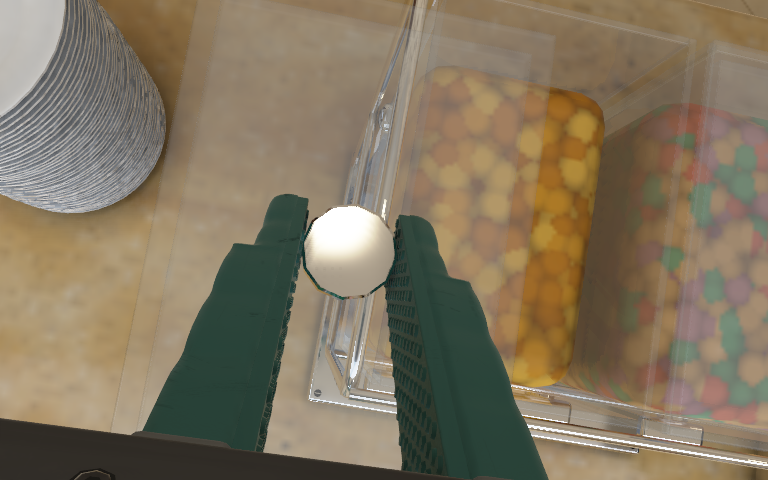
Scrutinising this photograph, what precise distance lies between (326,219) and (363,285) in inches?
0.85

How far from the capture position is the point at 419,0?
312 mm

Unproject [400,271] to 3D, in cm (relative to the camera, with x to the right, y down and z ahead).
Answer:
(0.4, 0.8, 17.5)

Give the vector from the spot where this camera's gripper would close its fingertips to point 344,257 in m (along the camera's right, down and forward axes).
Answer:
(0.000, 0.005, -0.022)

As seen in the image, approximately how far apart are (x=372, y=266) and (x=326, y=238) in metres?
0.015

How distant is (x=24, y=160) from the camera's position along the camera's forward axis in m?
0.532

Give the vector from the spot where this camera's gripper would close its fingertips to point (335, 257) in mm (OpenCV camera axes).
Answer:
(-2, 5, -23)

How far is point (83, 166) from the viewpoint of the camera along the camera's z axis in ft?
2.002

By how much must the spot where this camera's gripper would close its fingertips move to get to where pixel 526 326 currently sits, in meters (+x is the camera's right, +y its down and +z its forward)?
(0.090, 0.048, 0.151)

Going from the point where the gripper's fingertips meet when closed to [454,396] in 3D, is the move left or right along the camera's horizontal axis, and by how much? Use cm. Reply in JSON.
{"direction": "right", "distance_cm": 2.4}

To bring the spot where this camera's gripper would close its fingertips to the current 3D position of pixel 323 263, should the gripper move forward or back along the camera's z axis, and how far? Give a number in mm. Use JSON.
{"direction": "back", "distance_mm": 23}

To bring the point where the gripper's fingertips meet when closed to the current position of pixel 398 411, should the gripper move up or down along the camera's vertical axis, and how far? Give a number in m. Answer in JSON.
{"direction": "down", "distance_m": 0.037}

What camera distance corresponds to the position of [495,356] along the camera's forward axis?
0.131m

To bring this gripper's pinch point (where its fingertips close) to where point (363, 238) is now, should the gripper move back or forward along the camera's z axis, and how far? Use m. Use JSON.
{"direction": "back", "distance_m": 0.021}

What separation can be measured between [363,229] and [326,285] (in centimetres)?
1.9

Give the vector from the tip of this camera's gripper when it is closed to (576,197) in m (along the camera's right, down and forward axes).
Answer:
(0.121, -0.024, 0.162)

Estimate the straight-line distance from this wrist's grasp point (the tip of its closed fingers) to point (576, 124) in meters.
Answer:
0.217

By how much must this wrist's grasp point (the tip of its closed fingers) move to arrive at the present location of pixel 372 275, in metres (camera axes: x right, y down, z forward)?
(0.008, 0.010, -0.022)

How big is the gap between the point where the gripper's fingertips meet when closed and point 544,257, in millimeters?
186

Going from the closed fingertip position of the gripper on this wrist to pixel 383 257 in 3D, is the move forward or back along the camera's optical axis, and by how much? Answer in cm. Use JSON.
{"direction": "back", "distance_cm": 2.1}
